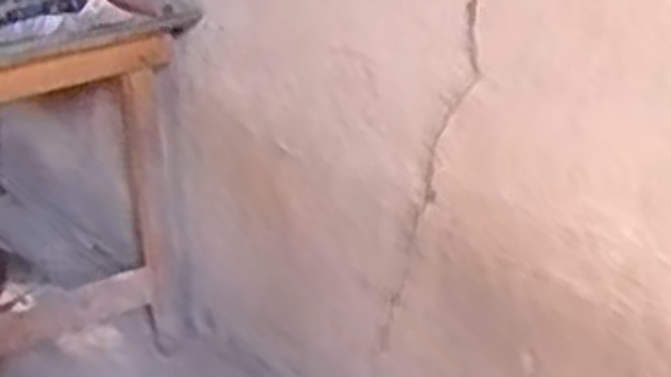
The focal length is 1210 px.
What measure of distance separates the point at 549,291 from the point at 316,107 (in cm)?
36.0

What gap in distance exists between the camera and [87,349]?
5.445ft

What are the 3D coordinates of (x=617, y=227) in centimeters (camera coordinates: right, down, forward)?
(21.5, 2.9, 94.6)

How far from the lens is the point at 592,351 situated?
1020mm

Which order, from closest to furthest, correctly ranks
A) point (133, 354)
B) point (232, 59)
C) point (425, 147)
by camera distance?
point (425, 147), point (232, 59), point (133, 354)

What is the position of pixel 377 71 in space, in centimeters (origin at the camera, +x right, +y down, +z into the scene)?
(4.1, -11.4, 118.3)

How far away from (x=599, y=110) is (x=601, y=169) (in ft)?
0.15

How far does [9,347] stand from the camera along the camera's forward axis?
147.1cm

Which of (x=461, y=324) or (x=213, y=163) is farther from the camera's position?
(x=213, y=163)

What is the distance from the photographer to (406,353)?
1267 mm

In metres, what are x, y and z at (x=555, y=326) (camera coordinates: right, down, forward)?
(0.187, 0.118, 1.057)

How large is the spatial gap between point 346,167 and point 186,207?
0.37m

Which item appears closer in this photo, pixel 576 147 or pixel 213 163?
pixel 576 147

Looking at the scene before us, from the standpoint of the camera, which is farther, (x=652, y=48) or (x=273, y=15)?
(x=273, y=15)

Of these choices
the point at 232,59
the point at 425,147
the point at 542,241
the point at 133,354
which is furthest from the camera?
the point at 133,354

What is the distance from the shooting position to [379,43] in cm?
117.0

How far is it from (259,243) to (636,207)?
2.040 ft

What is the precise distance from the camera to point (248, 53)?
1.41m

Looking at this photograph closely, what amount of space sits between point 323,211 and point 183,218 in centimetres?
31.2

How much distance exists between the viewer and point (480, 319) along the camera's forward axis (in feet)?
3.79

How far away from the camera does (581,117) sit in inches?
38.02

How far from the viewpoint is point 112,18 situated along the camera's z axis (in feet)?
4.55

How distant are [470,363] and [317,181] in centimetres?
27.0
